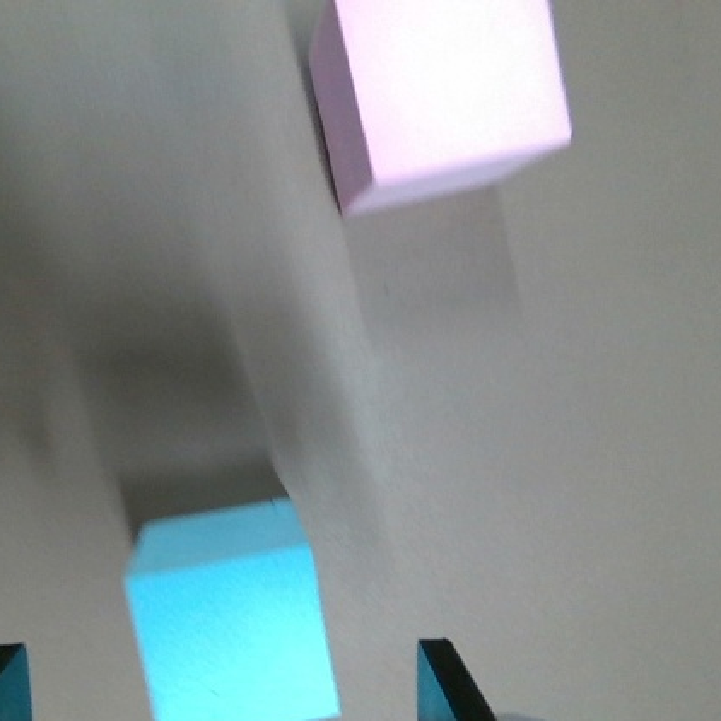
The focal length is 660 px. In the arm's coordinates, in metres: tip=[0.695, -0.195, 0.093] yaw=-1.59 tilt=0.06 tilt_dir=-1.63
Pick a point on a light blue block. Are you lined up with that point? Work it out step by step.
Light blue block: at (221, 585)
Where the gripper would land: (225, 600)
Error right in the image ≈ -0.001 m
Error up in the image ≈ 0.005 m
Image right, in the arm's axes = (cos(yaw), sin(yaw)) = (cos(-1.59), sin(-1.59)) = (-0.019, -1.000)
Image up, in the arm's axes = (-sin(yaw), cos(yaw)) = (1.000, -0.019)
Move = error right × image right + error up × image up = -0.001 × (-0.019, -1.000) + 0.005 × (1.000, -0.019) = (0.005, 0.001) m
New position = tip + move = (0.695, -0.195) + (0.005, 0.001) = (0.700, -0.194) m
Distance to move = √(0.005² + 0.001²) = 0.005 m
Lined up (within 0.02 m)? 0.005 < 0.02, so yes
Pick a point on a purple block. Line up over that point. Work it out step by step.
Purple block: at (441, 93)
Where the gripper would land: (225, 600)
Error right in the image ≈ 0.066 m
Error up in the image ≈ 0.147 m
Image right, in the arm's axes = (cos(yaw), sin(yaw)) = (cos(-1.59), sin(-1.59)) = (-0.019, -1.000)
Image up, in the arm's axes = (-sin(yaw), cos(yaw)) = (1.000, -0.019)
Move = error right × image right + error up × image up = 0.066 × (-0.019, -1.000) + 0.147 × (1.000, -0.019) = (0.146, -0.069) m
New position = tip + move = (0.695, -0.195) + (0.146, -0.069) = (0.841, -0.264) m
Distance to move = √(0.146² + (-0.069)²) = 0.161 m
Lined up before moving (within 0.02 m)? 0.161 ≥ 0.02, so no
